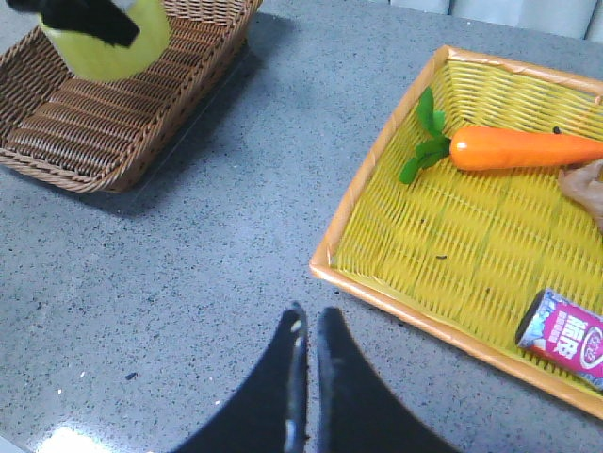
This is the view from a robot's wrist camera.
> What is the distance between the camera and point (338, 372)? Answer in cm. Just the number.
8.3
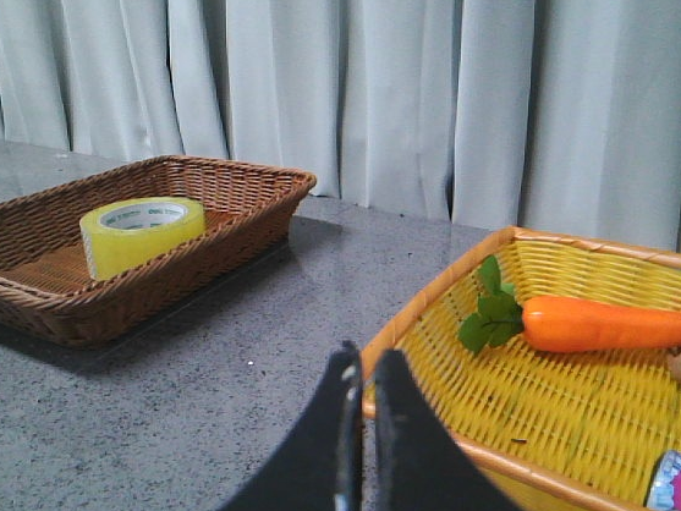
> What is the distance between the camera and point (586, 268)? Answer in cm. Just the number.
48.7
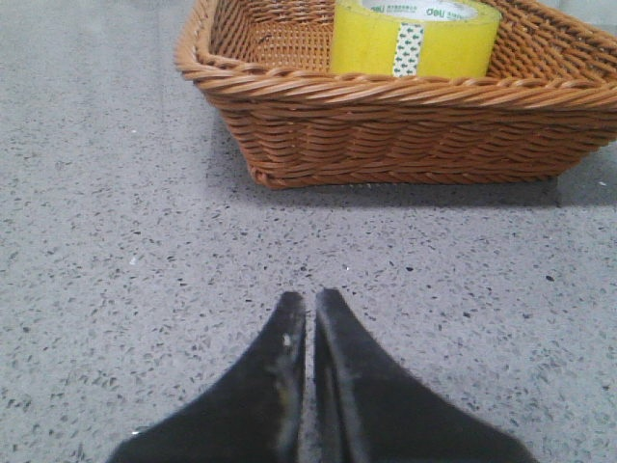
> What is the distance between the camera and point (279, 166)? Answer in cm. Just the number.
23.1
